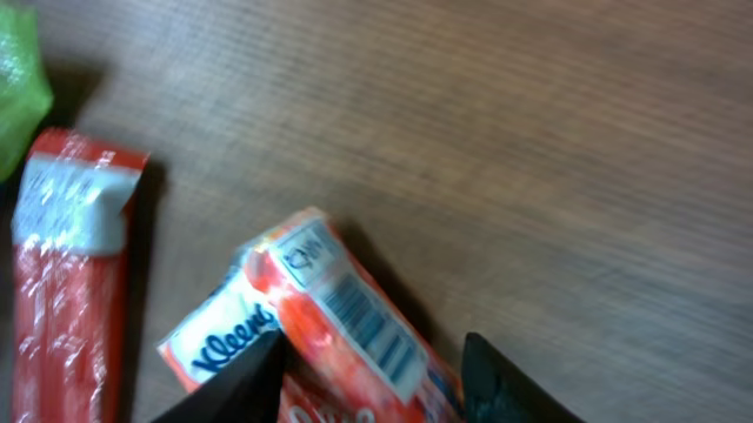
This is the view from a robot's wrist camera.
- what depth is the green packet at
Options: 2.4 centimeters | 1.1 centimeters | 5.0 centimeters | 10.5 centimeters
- 10.5 centimeters
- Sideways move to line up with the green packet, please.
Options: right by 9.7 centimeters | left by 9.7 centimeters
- left by 9.7 centimeters
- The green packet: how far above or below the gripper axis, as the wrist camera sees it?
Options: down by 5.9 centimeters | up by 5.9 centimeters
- up by 5.9 centimeters
